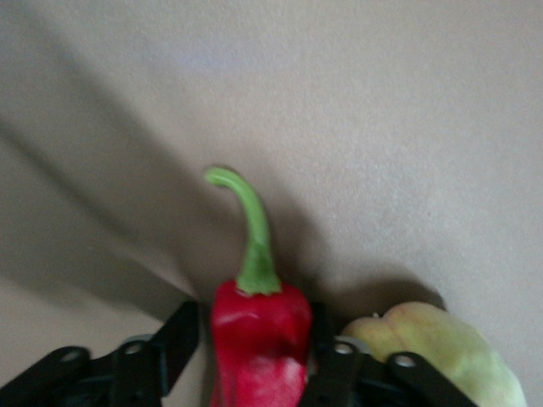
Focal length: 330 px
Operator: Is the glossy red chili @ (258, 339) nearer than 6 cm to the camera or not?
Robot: nope
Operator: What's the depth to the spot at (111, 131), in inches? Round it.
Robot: approximately 5 in
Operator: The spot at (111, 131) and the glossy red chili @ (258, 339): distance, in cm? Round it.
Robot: approximately 9 cm
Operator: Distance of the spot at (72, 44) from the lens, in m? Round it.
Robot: approximately 0.11 m
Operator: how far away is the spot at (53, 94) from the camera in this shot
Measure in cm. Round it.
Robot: approximately 11 cm
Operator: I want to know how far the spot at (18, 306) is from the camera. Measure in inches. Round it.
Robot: approximately 6 in
